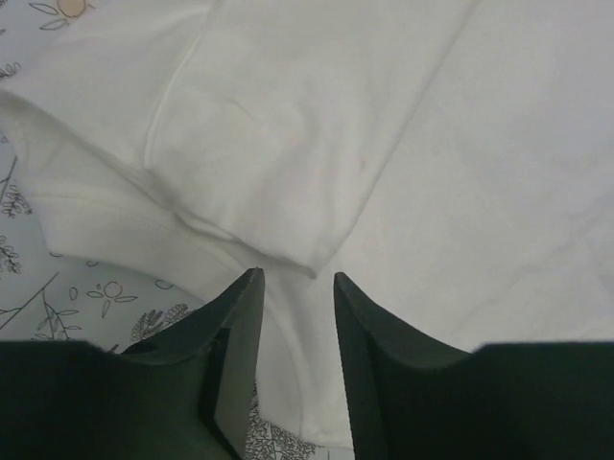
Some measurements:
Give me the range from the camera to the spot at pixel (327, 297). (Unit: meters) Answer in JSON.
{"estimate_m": 0.203}
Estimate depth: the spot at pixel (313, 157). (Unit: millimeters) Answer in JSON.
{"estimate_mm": 187}
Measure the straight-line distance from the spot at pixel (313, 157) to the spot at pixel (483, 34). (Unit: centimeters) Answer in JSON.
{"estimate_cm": 11.0}
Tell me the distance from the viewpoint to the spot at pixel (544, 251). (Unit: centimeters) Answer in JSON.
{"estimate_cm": 22.6}
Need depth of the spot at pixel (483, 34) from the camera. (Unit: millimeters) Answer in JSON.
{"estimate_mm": 192}
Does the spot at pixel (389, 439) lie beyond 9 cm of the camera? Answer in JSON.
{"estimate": false}
